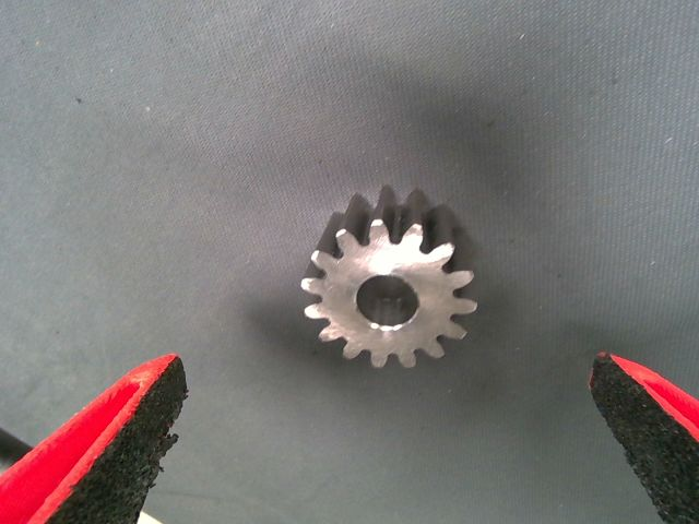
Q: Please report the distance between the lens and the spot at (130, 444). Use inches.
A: Approximately 2.9 inches
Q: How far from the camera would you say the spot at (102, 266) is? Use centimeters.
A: Approximately 13.4 centimeters
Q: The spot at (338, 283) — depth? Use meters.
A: Approximately 0.097 meters
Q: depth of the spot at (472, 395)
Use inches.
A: Approximately 5.5 inches
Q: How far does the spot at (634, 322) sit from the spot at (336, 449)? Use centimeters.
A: Approximately 11.0 centimeters
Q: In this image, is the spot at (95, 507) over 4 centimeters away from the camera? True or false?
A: True
